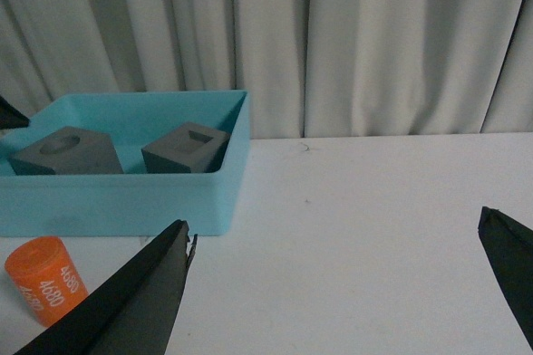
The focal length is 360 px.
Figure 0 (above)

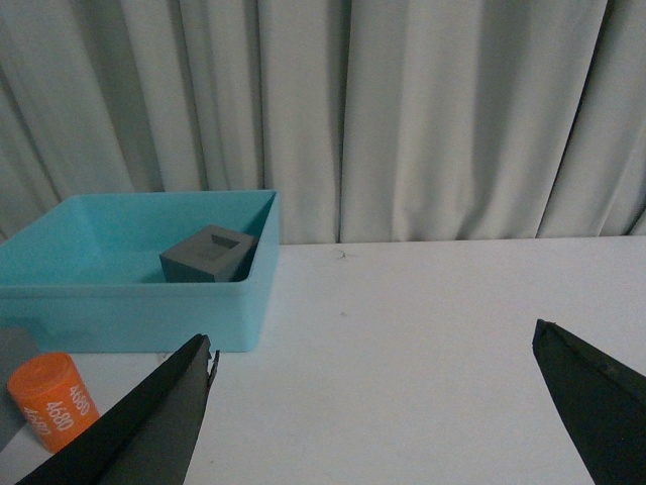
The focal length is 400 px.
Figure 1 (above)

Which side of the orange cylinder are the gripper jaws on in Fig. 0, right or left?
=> Right
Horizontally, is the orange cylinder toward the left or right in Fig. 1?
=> Left
